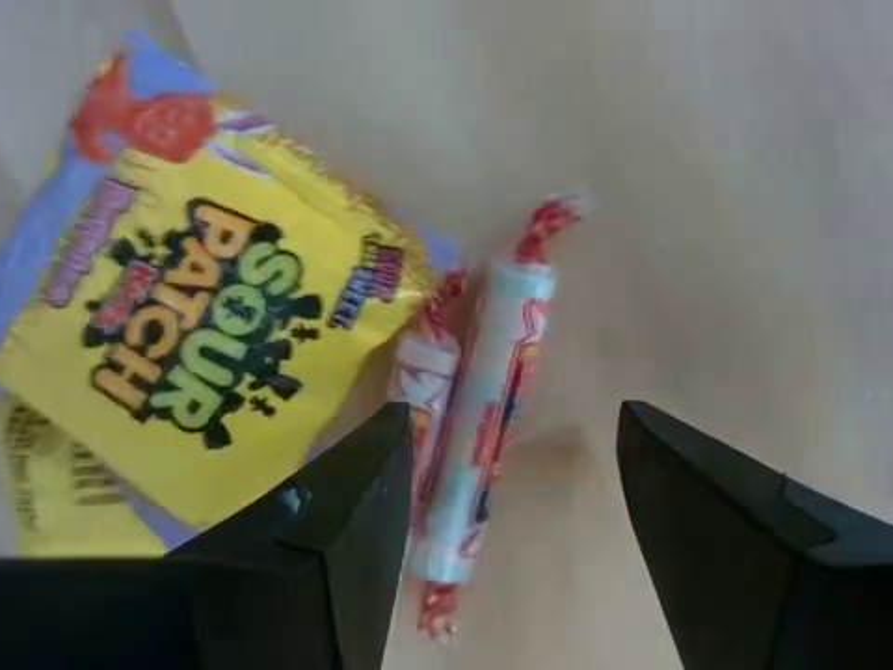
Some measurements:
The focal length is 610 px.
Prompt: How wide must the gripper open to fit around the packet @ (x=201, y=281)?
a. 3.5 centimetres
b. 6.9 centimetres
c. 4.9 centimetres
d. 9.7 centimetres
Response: b

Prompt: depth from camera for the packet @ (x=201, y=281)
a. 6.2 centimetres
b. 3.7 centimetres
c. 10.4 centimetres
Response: c

